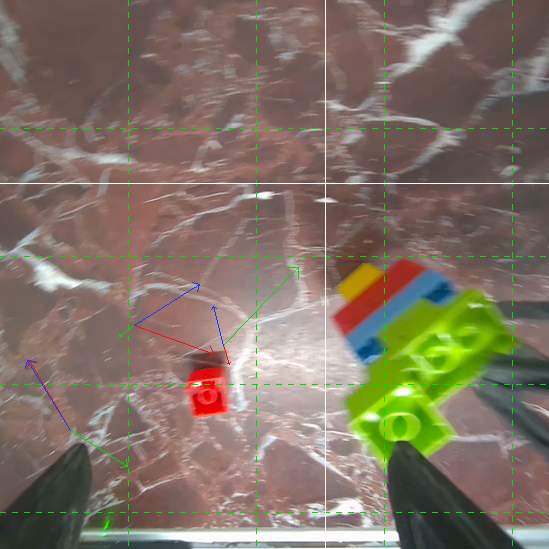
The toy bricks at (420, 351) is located 11 cm from the end effector's fingertips.
